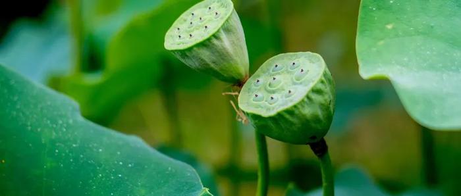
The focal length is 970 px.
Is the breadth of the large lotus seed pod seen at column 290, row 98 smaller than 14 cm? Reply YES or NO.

YES

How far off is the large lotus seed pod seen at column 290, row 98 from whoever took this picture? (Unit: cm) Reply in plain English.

The large lotus seed pod seen at column 290, row 98 is at a depth of 90.1 cm.

